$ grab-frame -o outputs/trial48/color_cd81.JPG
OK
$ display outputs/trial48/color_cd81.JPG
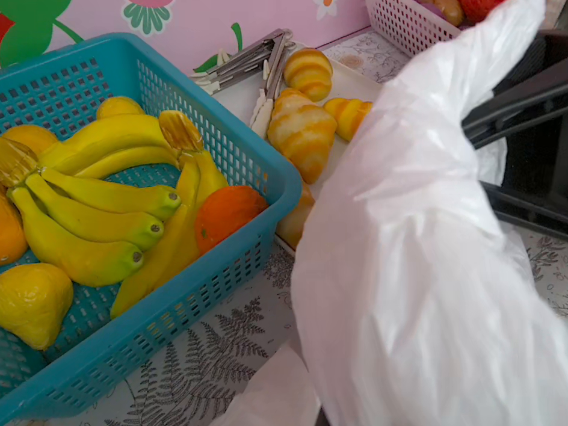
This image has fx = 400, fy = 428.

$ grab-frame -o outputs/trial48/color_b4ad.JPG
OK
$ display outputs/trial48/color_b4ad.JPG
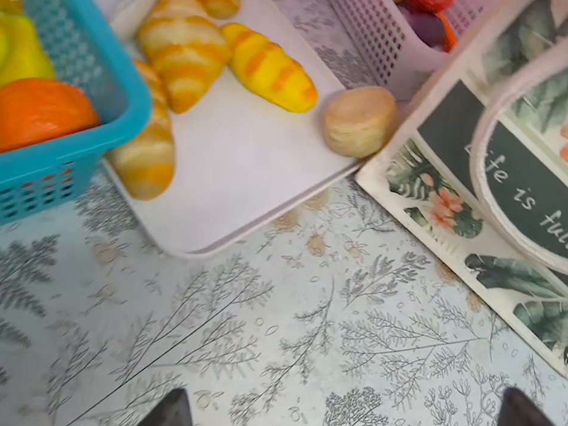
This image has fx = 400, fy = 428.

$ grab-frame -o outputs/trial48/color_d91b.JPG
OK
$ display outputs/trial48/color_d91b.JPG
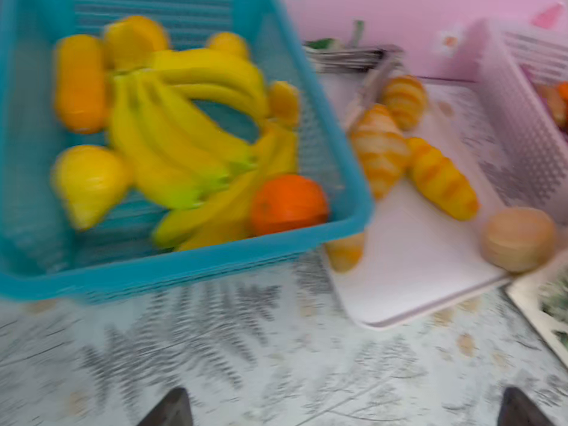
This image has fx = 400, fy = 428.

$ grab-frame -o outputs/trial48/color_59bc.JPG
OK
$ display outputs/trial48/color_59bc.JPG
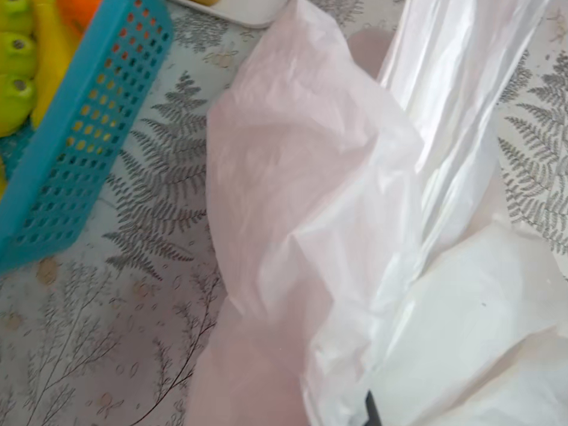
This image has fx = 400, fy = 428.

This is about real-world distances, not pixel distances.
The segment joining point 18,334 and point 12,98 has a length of 17.5 cm.
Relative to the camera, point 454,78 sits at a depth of 10.5 cm.
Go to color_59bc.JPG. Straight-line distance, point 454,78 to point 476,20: 1.9 cm.
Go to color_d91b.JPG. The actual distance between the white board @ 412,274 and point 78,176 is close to 32.2 cm.
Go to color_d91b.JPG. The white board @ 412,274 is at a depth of 42.3 cm.
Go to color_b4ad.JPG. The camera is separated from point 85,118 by 27.8 cm.
